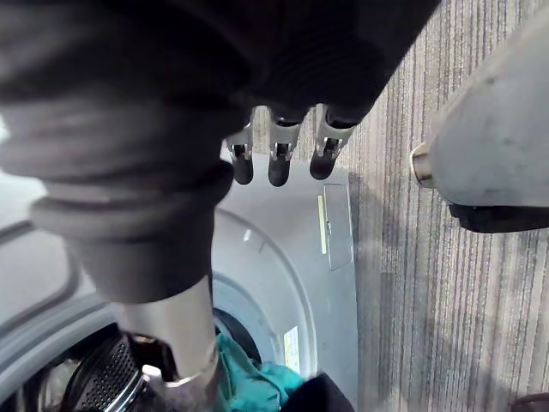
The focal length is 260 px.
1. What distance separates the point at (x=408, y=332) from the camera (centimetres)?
49.1 centimetres
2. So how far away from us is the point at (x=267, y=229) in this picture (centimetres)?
33.9 centimetres
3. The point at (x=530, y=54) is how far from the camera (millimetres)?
113 millimetres
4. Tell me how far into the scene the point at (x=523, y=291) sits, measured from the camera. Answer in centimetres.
38.4 centimetres
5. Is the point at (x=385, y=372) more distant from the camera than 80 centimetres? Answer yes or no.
no
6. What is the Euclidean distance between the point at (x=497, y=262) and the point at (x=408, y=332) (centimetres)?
19.5 centimetres
